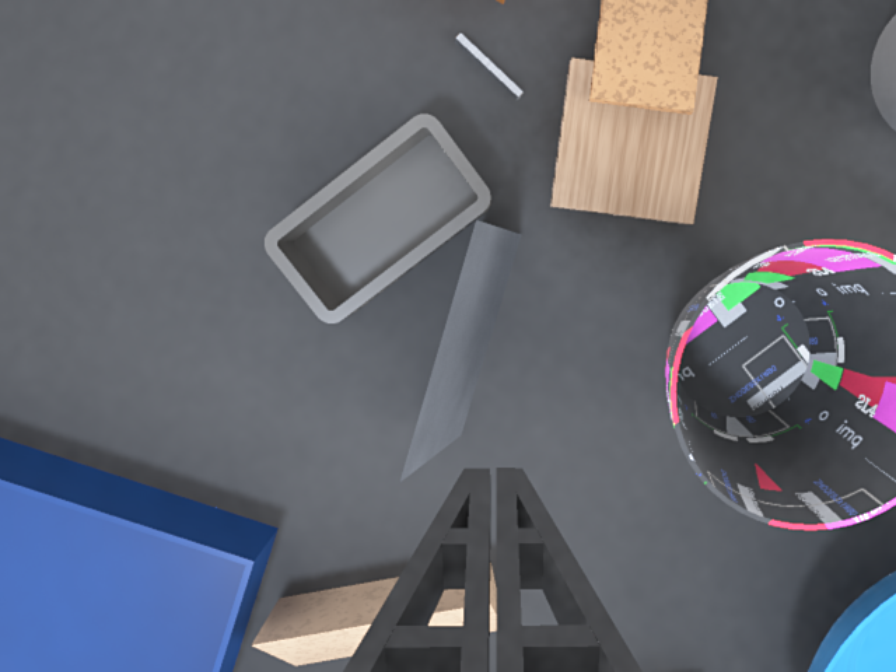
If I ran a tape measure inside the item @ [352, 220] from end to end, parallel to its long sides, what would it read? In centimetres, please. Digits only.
7.2
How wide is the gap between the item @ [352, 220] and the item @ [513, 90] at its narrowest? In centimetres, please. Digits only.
2.8
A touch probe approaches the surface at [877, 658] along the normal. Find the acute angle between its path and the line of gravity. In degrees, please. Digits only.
0
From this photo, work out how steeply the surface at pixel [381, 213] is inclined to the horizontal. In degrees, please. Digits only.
0
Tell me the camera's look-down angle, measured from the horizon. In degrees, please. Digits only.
81
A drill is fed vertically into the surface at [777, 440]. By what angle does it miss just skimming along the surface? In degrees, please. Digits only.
15
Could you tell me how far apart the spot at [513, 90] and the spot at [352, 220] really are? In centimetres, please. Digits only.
8.4
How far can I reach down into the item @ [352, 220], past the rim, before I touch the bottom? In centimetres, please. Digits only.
2.4
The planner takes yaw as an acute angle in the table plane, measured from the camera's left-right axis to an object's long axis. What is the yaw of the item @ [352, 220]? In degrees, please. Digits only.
37
